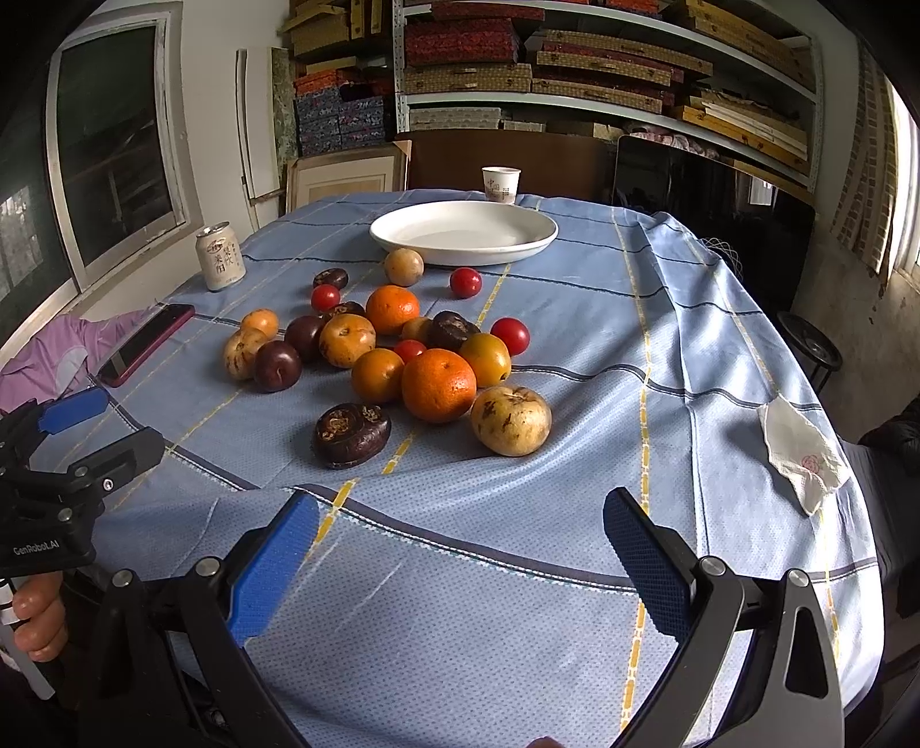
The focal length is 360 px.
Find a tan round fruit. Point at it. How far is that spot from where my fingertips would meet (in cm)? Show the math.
Where the fingertips would meet: pixel (465, 490), depth: about 12.9 cm
Tan round fruit: pixel (512, 419), depth: about 18.5 cm
Forward = object depth - fingertip depth = 18.5 - 12.9 = 5.6 cm
Right of the fingertips: about 2.5 cm
Down from the fingertips: about -2.3 cm
Distance = sqrt(forward^2 + right^2 + down^2) = sqrt(5.6^2 + 2.5^2 + (-2.3)^2) = 6.5 cm
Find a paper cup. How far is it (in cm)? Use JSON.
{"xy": [499, 180], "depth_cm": 56.6}
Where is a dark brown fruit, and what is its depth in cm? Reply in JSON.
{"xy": [349, 432], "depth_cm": 18.7}
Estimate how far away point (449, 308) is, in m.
0.338
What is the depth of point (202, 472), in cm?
17.5
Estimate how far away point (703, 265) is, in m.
0.442
